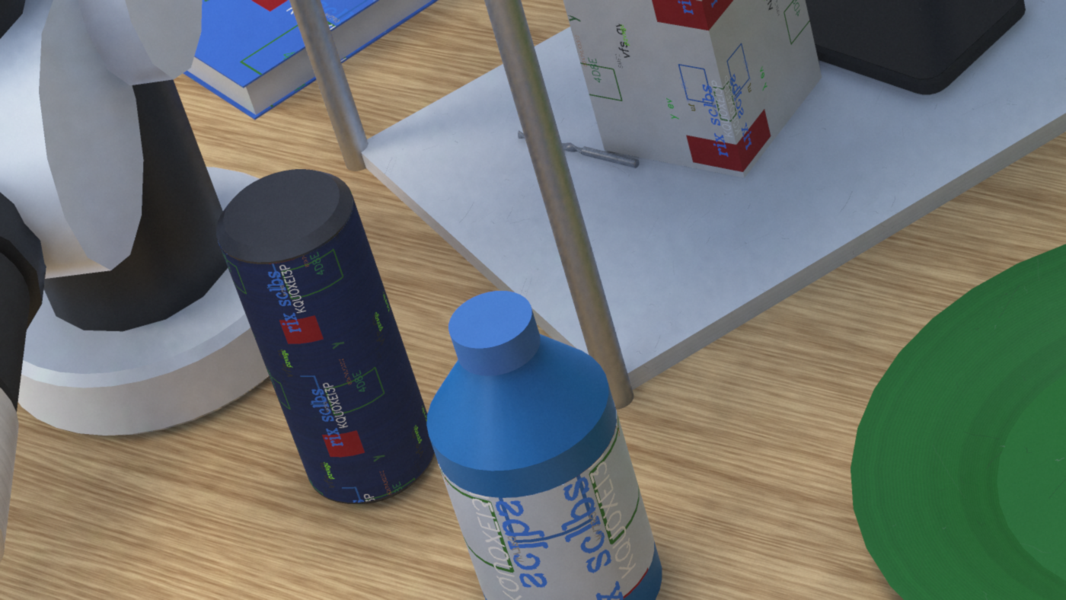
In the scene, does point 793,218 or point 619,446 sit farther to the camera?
point 793,218

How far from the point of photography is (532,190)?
4.525 feet

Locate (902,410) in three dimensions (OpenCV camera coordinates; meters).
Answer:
(0.140, 0.042, 1.214)

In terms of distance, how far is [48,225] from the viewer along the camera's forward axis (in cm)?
116.9

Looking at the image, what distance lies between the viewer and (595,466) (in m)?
1.135

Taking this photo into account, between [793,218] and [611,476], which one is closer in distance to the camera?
[611,476]

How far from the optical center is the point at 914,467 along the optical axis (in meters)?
1.192

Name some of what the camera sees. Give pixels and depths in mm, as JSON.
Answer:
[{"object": "bottle", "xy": [538, 463], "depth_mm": 1120}]

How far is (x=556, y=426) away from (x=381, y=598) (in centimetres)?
14.0

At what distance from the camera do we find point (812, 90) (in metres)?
1.387

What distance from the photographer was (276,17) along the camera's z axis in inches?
59.35

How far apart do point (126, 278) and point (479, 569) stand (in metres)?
0.227

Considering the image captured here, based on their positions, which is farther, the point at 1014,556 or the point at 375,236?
the point at 375,236

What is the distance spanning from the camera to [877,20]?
1.401 m

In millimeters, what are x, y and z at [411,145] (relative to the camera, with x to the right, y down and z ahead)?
(-54, -69, 1425)

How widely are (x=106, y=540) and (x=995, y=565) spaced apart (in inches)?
14.24

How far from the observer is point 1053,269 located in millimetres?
1254

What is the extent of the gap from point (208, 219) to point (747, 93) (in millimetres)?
230
